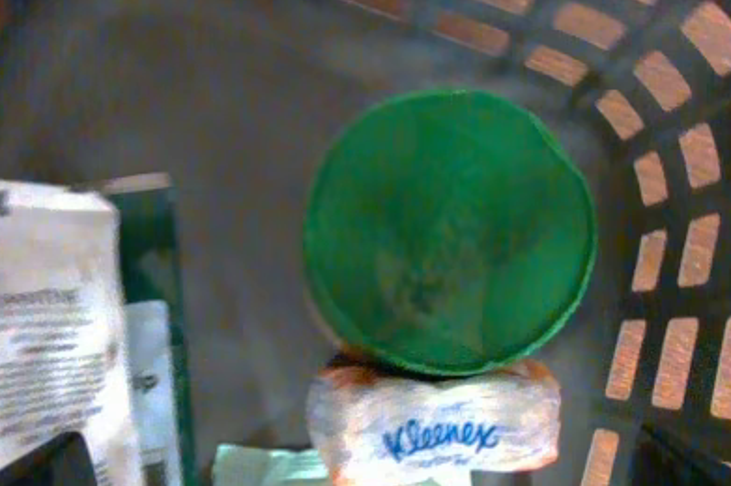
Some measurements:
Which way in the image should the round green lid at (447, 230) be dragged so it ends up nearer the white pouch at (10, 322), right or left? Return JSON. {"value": "left"}
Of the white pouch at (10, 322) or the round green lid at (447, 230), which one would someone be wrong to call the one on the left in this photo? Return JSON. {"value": "the round green lid"}
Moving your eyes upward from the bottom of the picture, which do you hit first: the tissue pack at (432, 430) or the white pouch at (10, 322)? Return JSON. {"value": "the tissue pack"}
